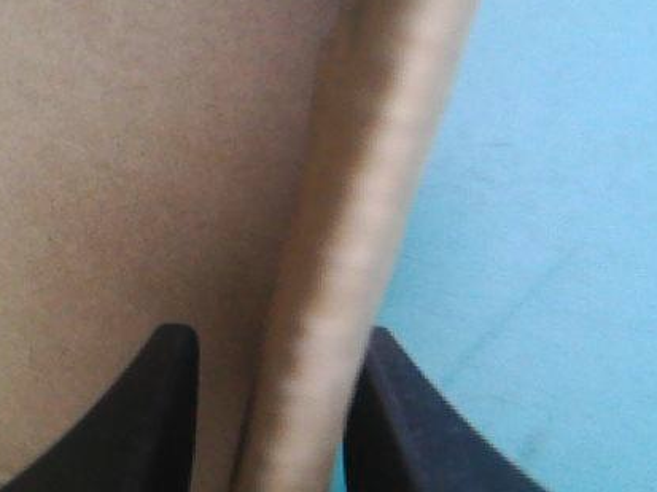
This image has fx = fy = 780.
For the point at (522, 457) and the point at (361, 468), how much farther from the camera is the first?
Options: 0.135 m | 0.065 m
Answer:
0.135 m
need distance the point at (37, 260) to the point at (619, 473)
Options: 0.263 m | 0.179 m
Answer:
0.179 m
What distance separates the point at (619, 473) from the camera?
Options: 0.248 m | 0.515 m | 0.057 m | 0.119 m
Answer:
0.248 m
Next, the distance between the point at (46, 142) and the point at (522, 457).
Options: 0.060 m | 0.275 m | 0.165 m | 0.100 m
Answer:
0.165 m
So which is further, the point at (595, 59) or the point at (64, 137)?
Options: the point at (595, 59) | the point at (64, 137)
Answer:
the point at (595, 59)
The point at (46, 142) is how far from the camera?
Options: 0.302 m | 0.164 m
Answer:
0.164 m
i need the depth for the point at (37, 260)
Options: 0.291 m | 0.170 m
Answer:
0.170 m
